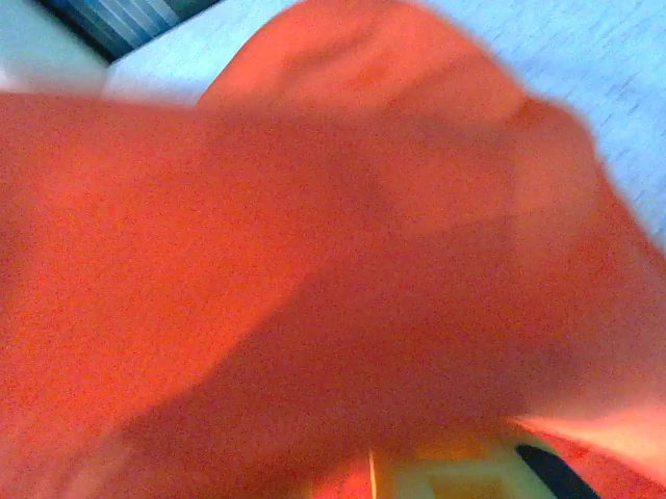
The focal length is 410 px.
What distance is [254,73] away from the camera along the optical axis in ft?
0.982

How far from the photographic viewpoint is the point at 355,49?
0.863ft

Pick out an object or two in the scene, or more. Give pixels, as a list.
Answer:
- shirt (312, 260)

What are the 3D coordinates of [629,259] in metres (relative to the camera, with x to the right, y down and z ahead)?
(0.123, 0.002, 0.168)

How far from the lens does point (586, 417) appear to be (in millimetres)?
134

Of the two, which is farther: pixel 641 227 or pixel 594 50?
pixel 594 50

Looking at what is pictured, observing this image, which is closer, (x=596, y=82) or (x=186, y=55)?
(x=596, y=82)

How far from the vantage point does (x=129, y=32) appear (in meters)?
0.536

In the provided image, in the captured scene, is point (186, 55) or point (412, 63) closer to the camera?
point (412, 63)

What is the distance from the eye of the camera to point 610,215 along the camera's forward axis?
0.594 feet

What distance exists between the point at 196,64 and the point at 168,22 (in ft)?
0.424

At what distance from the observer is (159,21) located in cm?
52.0

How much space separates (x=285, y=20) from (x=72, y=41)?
38.7 cm

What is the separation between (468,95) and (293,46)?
0.434 ft

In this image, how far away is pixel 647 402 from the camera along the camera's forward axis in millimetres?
139

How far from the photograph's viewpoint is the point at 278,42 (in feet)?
0.966

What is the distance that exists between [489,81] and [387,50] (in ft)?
0.219

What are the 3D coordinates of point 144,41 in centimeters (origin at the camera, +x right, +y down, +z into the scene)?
(-25.8, -28.8, 54.6)
